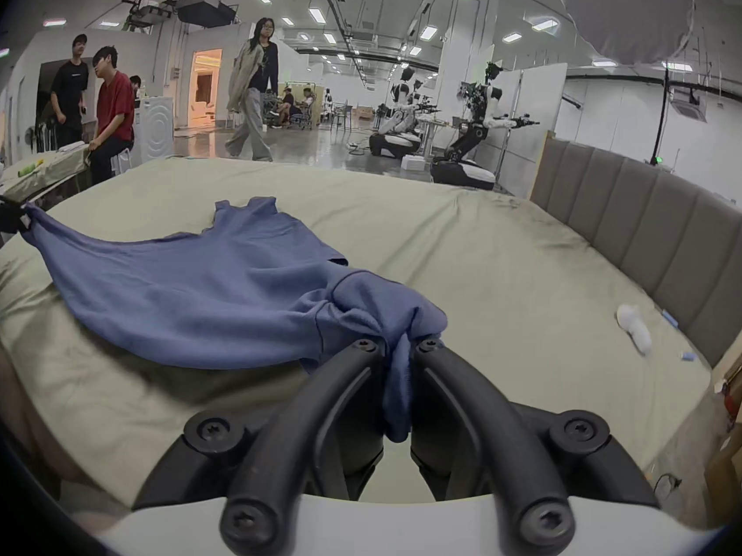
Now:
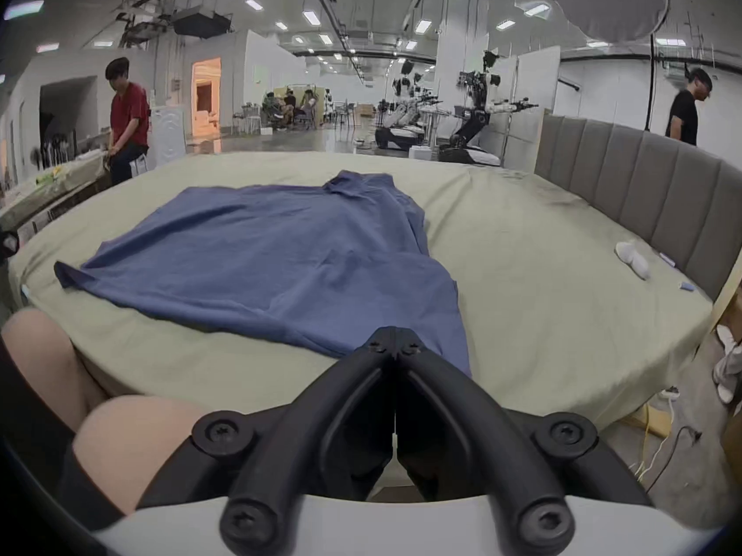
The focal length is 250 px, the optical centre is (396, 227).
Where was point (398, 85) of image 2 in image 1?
[396, 91]
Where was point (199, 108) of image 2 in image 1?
[198, 98]
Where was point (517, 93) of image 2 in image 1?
[518, 109]
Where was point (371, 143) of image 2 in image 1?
[364, 148]
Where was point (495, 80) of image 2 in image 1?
[496, 93]
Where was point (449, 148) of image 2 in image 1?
[443, 162]
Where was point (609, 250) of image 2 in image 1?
[608, 314]
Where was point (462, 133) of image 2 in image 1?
[457, 146]
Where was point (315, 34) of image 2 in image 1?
[320, 32]
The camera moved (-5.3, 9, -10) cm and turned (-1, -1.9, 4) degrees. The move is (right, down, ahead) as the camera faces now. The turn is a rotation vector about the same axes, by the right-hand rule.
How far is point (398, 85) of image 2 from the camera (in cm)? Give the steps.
Same point in image 1: (396, 91)
Lens distortion: too large to triangulate
Depth by eye ≈ 370.0 cm
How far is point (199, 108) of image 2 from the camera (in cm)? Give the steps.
Same point in image 1: (198, 98)
Lens distortion: too large to triangulate
Depth by eye ≈ 570.5 cm
